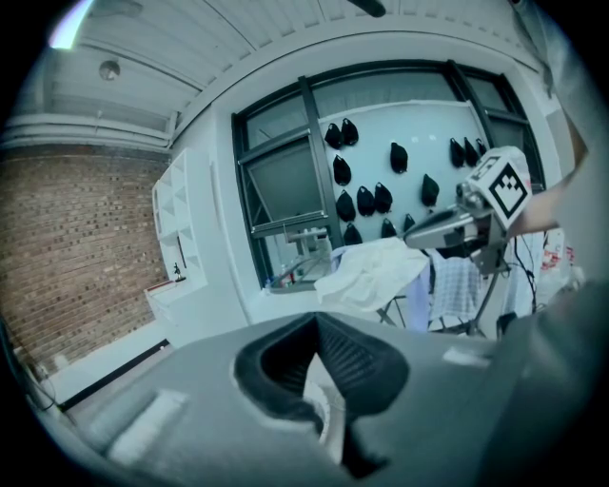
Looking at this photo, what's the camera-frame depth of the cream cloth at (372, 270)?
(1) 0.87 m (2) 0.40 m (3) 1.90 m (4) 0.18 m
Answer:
(2) 0.40 m
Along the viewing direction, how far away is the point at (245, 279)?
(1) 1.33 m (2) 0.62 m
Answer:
(1) 1.33 m
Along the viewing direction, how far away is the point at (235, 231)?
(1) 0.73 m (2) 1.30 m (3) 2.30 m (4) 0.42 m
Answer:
(2) 1.30 m
